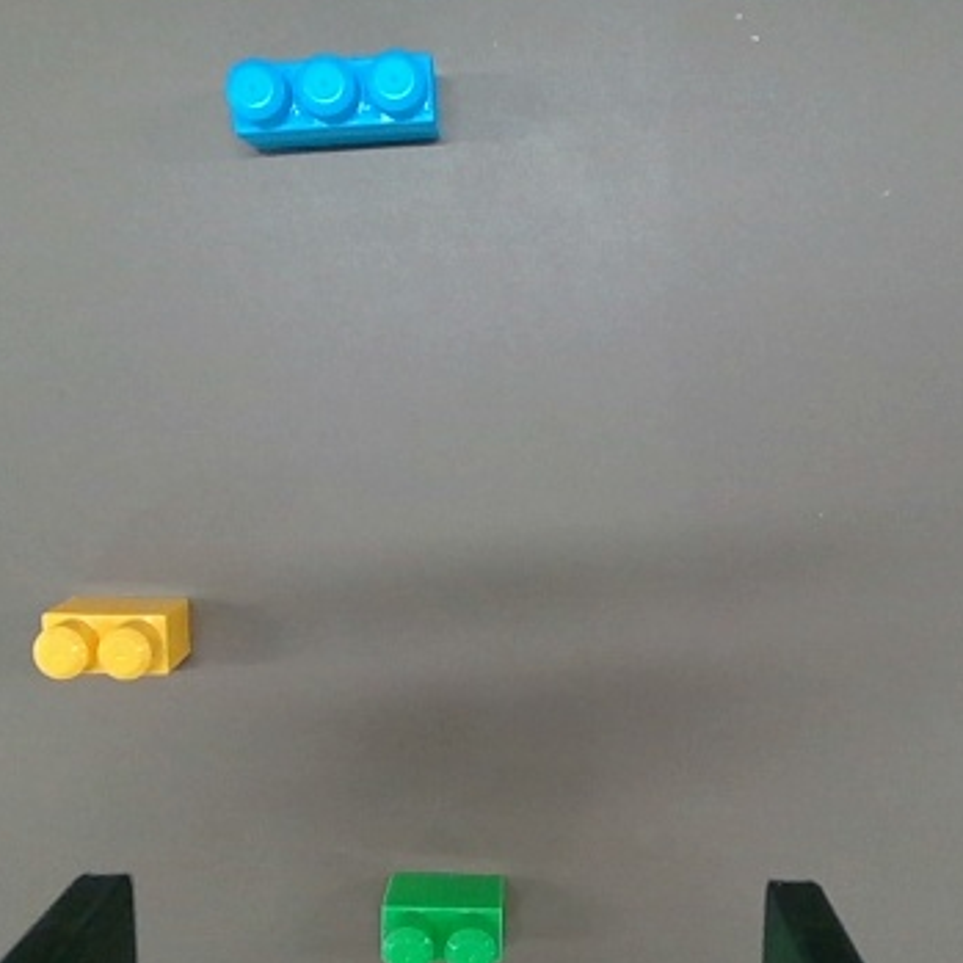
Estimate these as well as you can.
**Suppose a light puff of air blows the green brick at <437, 917> slightly toward the camera's right. Do the green brick at <437, 917> and the yellow block at <131, 638> end up further apart or closer together?**
further apart

**If the green brick at <437, 917> started tipping sideways toward the yellow block at <131, 638>, which side of the green brick at <437, 917>, right or left as the camera sees it, would need a brace?**
left

**If the image were rotated by two quarter turns, would the blue three-stud brick at <326, 100> sit on the right or left?**
right

**With a gradient filter shading the upper part of the frame, which of the green brick at <437, 917> or the blue three-stud brick at <326, 100> receives heavier shading?**
the blue three-stud brick

**Moving the blue three-stud brick at <326, 100> which way, left or right, would make it more off-centre in the picture?**
left

